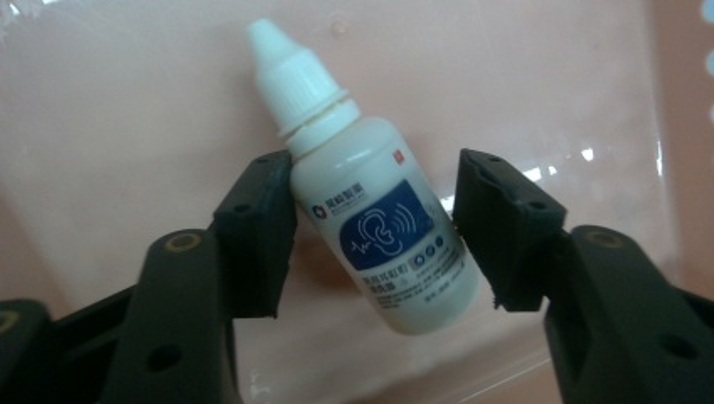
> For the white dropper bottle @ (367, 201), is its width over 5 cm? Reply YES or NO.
NO
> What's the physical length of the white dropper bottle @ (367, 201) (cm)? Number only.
8.6
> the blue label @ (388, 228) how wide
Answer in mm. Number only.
13
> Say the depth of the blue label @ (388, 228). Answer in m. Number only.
0.083
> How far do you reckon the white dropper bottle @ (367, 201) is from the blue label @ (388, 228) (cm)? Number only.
0.8
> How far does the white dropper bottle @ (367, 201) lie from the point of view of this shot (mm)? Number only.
81
